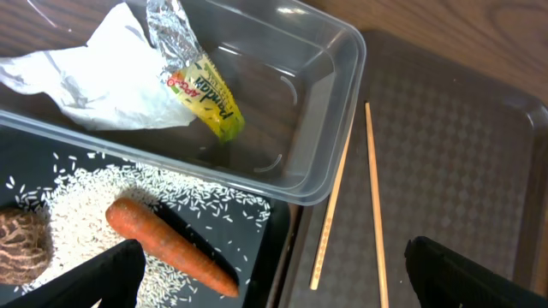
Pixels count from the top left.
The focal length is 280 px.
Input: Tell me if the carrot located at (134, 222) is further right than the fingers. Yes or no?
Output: No
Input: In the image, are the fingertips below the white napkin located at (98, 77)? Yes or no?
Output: Yes
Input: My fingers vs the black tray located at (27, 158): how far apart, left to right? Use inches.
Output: 8 in to the left
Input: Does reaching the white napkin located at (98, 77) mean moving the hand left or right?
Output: Left
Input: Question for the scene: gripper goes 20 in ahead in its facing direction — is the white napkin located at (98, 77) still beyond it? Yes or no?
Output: No
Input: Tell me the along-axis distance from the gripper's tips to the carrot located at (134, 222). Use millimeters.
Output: About 103 mm
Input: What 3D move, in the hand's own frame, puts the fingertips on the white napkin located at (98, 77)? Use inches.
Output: 6 in to the left; 1 in up; 7 in forward
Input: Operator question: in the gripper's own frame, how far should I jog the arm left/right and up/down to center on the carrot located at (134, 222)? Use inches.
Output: 4 in to the left; 3 in down
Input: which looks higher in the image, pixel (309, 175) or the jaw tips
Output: Pixel (309, 175)
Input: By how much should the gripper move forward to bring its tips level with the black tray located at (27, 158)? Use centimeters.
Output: About 13 cm
